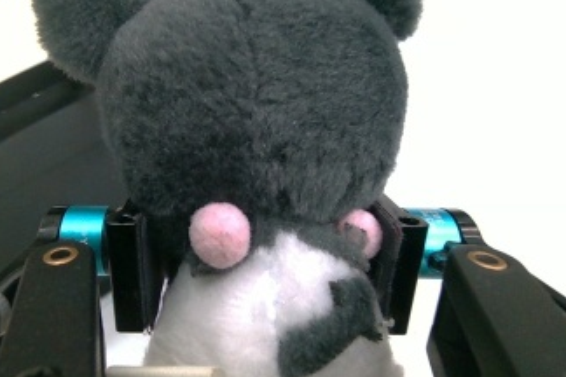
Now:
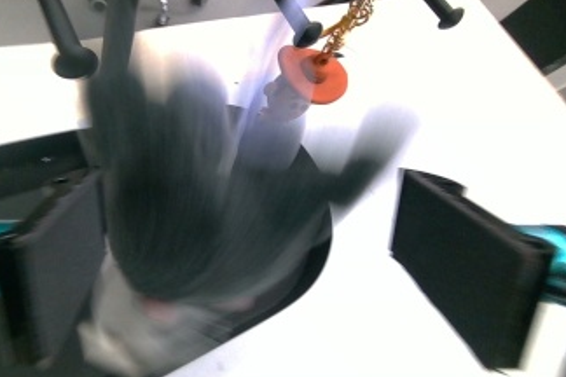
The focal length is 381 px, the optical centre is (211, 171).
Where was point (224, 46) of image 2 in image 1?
out of view
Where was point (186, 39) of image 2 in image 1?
out of view
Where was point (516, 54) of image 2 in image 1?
out of view
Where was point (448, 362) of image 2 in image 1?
[456, 197]
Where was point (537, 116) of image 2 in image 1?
out of view
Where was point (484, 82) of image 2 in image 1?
out of view
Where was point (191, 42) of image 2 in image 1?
out of view
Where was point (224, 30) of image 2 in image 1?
out of view
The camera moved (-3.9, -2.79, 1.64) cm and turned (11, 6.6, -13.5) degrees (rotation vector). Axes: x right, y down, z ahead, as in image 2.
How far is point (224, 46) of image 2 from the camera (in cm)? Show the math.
Same point in image 1: out of view, so can't triangulate
Depth: about 38.1 cm
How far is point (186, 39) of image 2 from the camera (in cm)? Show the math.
Same point in image 1: out of view, so can't triangulate
Depth: about 36.9 cm
